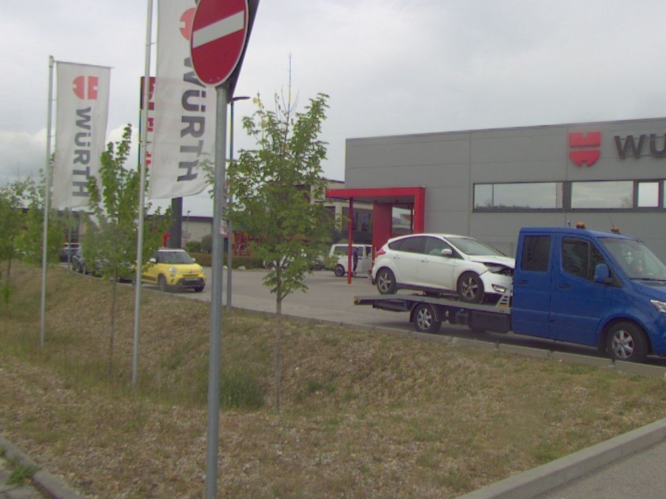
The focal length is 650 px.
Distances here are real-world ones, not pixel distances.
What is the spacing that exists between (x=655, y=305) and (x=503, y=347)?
9.01 feet

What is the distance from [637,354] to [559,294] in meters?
1.67

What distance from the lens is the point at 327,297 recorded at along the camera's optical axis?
23122 millimetres

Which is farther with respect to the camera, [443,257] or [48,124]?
[48,124]

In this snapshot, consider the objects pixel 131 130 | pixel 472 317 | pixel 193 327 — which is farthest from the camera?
pixel 193 327

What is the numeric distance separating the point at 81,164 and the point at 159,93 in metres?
6.75

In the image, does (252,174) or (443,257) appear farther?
(443,257)

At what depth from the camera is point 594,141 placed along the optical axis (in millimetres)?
25475

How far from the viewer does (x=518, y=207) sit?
27152 mm

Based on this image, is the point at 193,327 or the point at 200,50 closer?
the point at 200,50

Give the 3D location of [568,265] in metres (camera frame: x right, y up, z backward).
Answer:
(4.18, -0.27, -11.67)

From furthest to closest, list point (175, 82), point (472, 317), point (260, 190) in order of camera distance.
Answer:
1. point (472, 317)
2. point (175, 82)
3. point (260, 190)

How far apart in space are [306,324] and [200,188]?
16.0 feet

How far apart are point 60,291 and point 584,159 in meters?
24.1

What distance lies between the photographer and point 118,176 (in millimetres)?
15444

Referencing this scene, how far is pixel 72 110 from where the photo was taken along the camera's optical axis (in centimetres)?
1784

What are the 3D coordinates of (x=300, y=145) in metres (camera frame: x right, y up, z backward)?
(-0.50, 1.53, -9.86)

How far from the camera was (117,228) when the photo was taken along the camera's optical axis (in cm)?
1545

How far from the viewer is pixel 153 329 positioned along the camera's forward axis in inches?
739

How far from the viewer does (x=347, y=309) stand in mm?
19227

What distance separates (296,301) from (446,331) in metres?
8.29

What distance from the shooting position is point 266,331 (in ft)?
51.7

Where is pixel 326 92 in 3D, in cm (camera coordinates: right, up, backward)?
(-10, 237, -1017)
